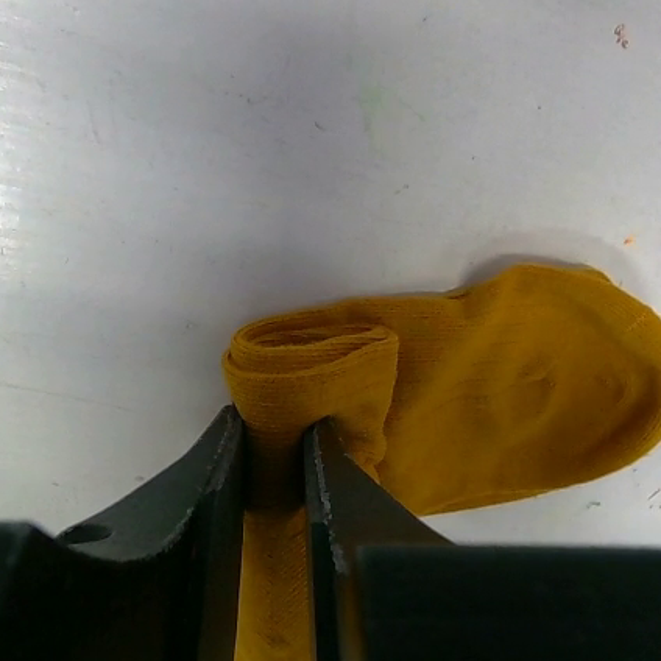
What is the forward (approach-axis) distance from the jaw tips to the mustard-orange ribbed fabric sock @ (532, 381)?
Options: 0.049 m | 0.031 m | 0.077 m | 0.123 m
0.031 m
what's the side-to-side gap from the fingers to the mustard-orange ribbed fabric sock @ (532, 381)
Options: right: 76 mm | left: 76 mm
right: 76 mm
